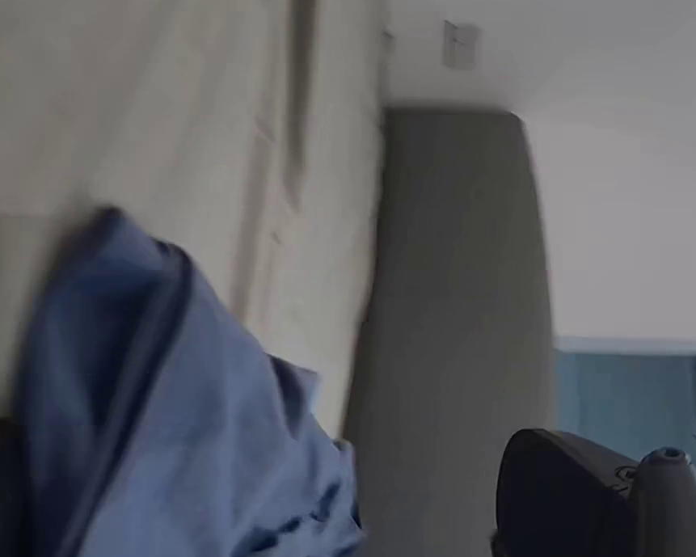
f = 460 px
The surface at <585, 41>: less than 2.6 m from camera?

yes

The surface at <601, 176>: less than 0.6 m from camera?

no

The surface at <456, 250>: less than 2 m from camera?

yes

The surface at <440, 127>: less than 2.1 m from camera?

yes

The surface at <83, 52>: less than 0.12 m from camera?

yes

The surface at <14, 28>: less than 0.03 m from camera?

no

